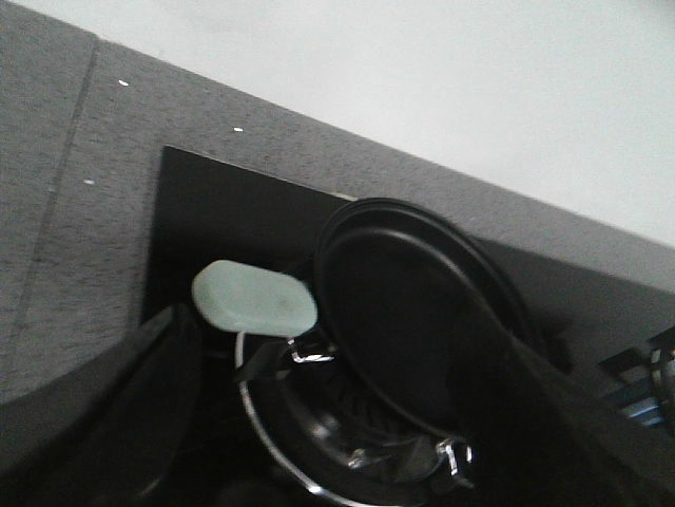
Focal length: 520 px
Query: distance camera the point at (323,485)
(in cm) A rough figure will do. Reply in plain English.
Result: The point at (323,485) appears at a camera distance of 30 cm.
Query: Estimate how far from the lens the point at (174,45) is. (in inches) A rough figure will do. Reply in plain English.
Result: In this image, the depth of the point at (174,45) is roughly 18 in.
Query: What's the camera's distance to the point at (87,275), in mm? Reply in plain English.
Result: From the lens, the point at (87,275) is about 320 mm away.
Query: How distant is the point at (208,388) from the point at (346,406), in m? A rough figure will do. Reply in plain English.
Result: In the real scene, the point at (346,406) and the point at (208,388) are separated by 0.08 m, point to point.
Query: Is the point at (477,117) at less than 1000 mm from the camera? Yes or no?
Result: yes
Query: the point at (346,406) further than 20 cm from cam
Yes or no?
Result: yes
